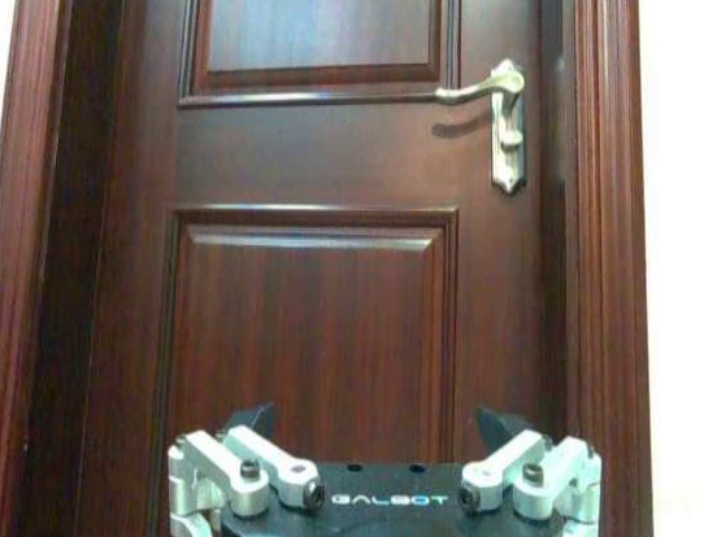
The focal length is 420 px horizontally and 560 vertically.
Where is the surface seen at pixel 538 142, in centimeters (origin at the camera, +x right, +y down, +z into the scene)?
(24.9, -13.1, 58.5)

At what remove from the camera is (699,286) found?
458 millimetres

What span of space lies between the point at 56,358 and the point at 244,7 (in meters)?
0.491

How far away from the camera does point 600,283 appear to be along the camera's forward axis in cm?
45.6

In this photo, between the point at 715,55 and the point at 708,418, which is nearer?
the point at 708,418

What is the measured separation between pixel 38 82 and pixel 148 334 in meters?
0.306

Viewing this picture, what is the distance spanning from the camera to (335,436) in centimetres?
58.9

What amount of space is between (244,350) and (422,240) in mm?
286

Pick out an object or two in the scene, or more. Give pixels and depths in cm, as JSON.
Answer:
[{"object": "door", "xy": [311, 219], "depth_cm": 62.9}]

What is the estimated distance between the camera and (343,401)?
1.945 feet

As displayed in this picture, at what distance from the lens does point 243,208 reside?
646 millimetres

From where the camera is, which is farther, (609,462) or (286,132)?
(286,132)

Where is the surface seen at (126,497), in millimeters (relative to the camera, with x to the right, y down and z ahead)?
(-345, 256, 619)

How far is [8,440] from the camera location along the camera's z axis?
53.4 cm

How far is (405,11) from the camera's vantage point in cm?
64.8

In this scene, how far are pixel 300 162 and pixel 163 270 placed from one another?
24.8 centimetres

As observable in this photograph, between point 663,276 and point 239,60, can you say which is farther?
point 239,60

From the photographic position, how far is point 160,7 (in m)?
0.710
